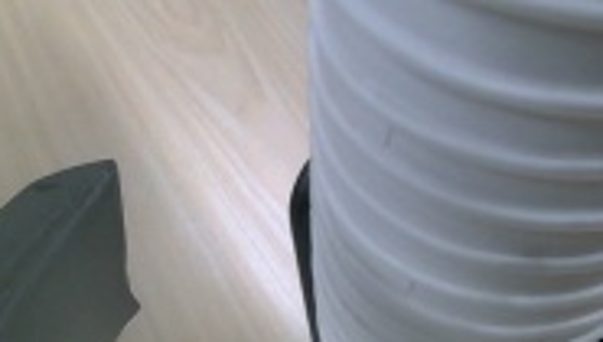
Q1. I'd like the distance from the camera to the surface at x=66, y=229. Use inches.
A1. approximately 3.2 in

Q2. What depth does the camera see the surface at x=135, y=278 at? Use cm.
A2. approximately 33.3 cm

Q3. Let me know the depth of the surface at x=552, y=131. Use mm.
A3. approximately 106 mm

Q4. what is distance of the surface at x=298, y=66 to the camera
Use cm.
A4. approximately 41.1 cm

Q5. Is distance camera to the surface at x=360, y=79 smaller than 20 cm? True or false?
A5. true

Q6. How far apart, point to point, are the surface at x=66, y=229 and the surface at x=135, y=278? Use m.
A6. approximately 0.260 m

